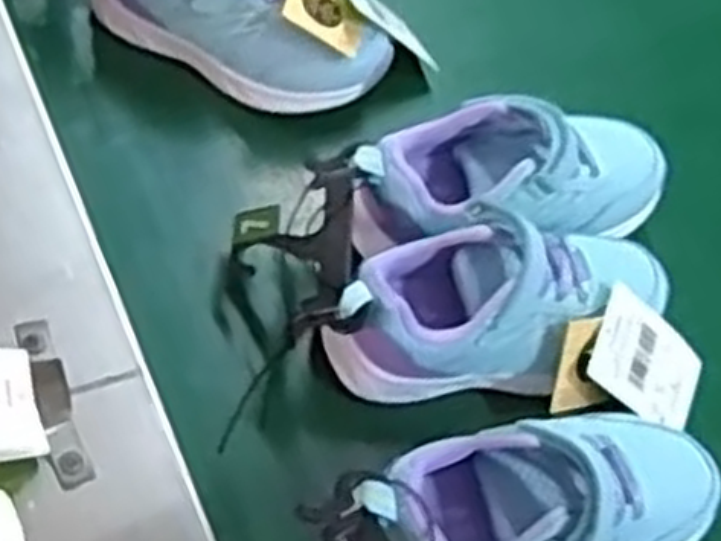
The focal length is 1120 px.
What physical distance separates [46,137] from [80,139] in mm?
39

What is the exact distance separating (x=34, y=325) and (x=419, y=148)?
0.213 metres

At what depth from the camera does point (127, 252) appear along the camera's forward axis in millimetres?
541

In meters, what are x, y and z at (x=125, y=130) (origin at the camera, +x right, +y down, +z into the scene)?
(-0.124, -0.075, 0.589)

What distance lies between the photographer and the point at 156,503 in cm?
45.6

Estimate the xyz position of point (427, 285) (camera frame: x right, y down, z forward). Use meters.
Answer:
(0.030, 0.007, 0.540)

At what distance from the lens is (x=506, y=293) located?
1.644 ft

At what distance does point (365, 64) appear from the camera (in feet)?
1.958

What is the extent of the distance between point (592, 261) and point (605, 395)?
0.063m

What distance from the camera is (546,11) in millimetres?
705

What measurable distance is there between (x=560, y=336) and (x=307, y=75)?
0.623 ft

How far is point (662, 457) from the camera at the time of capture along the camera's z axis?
0.515 metres

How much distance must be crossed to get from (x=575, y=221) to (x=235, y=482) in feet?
0.705

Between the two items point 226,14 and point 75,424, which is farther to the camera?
point 226,14

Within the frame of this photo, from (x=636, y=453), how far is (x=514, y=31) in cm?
28.6

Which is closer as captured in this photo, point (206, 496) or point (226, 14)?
point (206, 496)

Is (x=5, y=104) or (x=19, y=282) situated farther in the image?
(x=5, y=104)

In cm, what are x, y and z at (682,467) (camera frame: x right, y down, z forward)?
(13.9, 8.7, 51.6)

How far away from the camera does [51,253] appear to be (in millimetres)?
501

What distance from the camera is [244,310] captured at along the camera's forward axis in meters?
0.558

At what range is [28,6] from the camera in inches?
24.22
